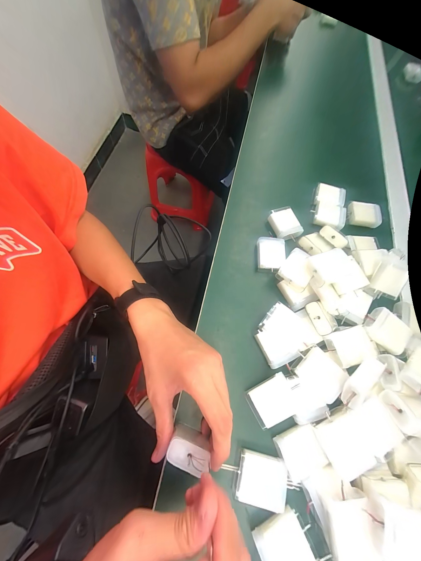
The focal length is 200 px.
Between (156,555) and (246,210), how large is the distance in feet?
1.259

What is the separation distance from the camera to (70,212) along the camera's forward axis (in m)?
0.306

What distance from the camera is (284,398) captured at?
0.725ft

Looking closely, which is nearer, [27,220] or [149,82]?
[27,220]

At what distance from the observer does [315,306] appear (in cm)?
24.6

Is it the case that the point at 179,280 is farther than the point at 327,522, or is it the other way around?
the point at 179,280

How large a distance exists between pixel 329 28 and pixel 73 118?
127.2cm

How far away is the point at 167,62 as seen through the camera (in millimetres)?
490

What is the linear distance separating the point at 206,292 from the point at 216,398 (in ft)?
0.475

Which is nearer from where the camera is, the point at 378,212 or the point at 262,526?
the point at 262,526

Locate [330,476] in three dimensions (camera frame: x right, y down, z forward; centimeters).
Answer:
(12.9, 21.1, 20.7)

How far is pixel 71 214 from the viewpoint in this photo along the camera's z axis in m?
0.309

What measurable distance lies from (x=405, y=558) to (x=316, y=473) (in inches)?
2.86

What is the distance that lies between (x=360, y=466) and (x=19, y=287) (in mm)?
422

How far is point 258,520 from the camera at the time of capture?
20.0 cm

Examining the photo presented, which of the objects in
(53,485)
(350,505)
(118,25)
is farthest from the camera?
(118,25)

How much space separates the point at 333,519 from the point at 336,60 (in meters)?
1.200

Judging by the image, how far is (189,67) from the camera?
46.2 centimetres

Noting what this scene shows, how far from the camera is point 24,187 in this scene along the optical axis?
0.775 feet

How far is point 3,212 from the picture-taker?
7.99 inches

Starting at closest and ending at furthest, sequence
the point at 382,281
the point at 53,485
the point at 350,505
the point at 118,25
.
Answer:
the point at 350,505, the point at 382,281, the point at 53,485, the point at 118,25

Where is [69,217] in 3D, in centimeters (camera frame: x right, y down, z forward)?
(-21.4, -9.5, 30.6)

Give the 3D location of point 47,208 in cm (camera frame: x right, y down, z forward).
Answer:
(-21.4, -9.4, 26.6)
